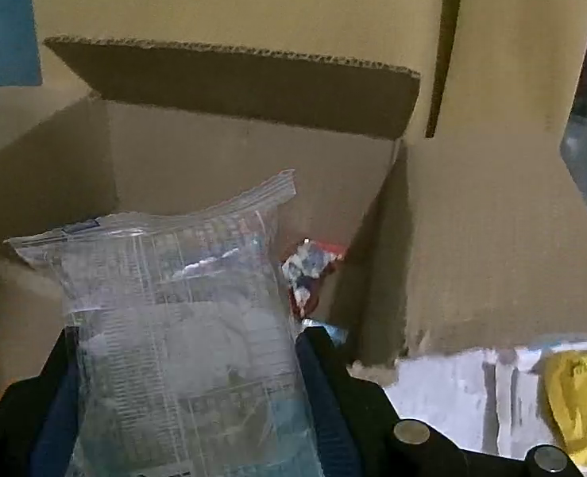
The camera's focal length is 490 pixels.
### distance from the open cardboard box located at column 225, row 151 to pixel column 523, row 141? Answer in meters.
~0.242 m

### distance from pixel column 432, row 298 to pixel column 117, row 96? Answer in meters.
~0.310 m

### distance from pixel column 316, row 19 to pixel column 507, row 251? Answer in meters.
~0.210 m

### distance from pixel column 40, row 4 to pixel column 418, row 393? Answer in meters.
~0.433 m

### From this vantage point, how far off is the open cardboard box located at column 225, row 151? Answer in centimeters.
~40.7 cm

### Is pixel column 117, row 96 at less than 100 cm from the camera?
yes

